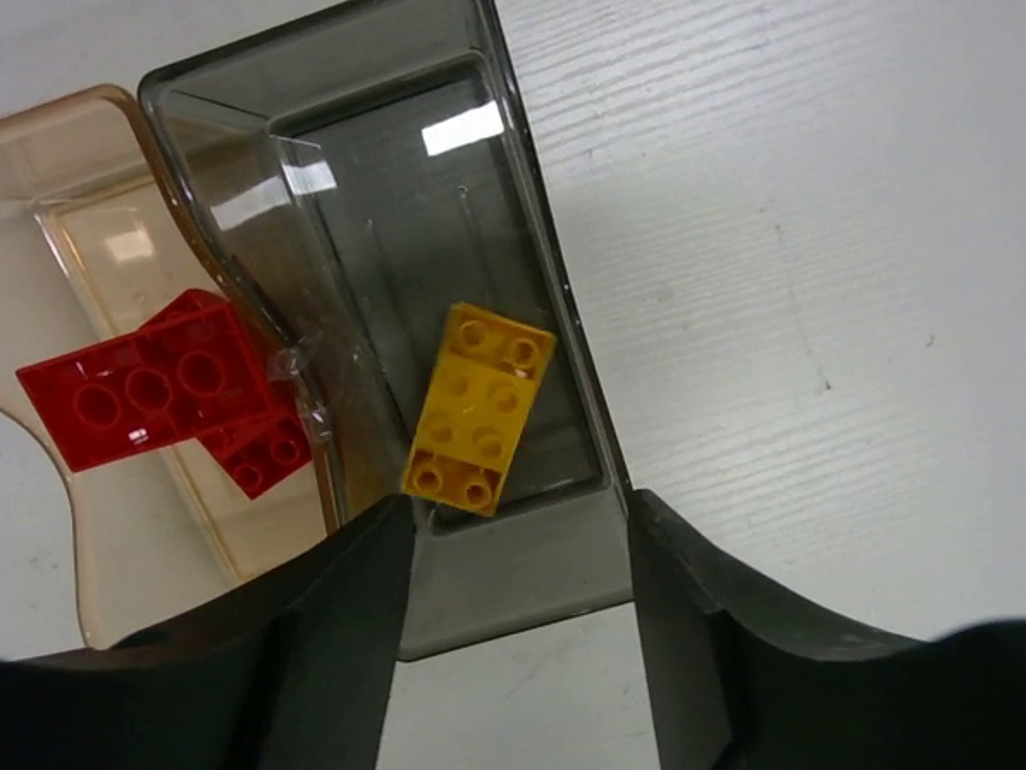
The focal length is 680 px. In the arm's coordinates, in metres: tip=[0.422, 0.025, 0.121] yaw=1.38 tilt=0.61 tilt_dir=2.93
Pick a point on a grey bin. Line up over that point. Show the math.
Grey bin: pixel (524, 577)
Spot straight below the gripper: (523, 430)
Error right in the image ≈ 0.000 m
Error up in the image ≈ -0.045 m
Image right, in the arm's axes = (cos(yaw), sin(yaw)) = (cos(1.38), sin(1.38)) = (0.190, 0.982)
Image up, in the arm's axes = (-sin(yaw), cos(yaw)) = (-0.982, 0.190)
Move = error right × image right + error up × image up = 0.000 × (0.190, 0.982) + (-0.045) × (-0.982, 0.190) = (0.044, -0.009) m
Target = tip + move = (0.422, 0.025) + (0.044, -0.009) = (0.466, 0.016) m
Length of the move = √(0.044² + (-0.009)²) = 0.045 m
Lined up before moving (within 0.02 m)? 0.045 ≥ 0.02, so no
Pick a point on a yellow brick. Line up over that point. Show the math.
Yellow brick: pixel (481, 409)
Spot straight below the gripper: (523, 430)
Error right in the image ≈ -0.013 m
Error up in the image ≈ 0.007 m
Image right, in the arm's axes = (cos(yaw), sin(yaw)) = (cos(1.38), sin(1.38)) = (0.190, 0.982)
Image up, in the arm's axes = (-sin(yaw), cos(yaw)) = (-0.982, 0.190)
Move = error right × image right + error up × image up = -0.013 × (0.190, 0.982) + 0.007 × (-0.982, 0.190) = (-0.009, -0.011) m
Target = tip + move = (0.422, 0.025) + (-0.009, -0.011) = (0.413, 0.014) m
Length of the move = √((-0.009)² + (-0.011)²) = 0.014 m
Lined up before moving (within 0.02 m)? 0.014 < 0.02, so yes
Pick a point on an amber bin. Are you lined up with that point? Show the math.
Amber bin: pixel (93, 155)
Spot straight below the gripper: (523, 430)
Error right in the image ≈ -0.116 m
Error up in the image ≈ 0.080 m
Image right, in the arm's axes = (cos(yaw), sin(yaw)) = (cos(1.38), sin(1.38)) = (0.190, 0.982)
Image up, in the arm's axes = (-sin(yaw), cos(yaw)) = (-0.982, 0.190)
Move = error right × image right + error up × image up = -0.116 × (0.190, 0.982) + 0.080 × (-0.982, 0.190) = (-0.101, -0.099) m
Target = tip + move = (0.422, 0.025) + (-0.101, -0.099) = (0.321, -0.074) m
Length of the move = √((-0.101)² + (-0.099)²) = 0.141 m
Lined up (within 0.02 m)? 0.141 ≥ 0.02, so no
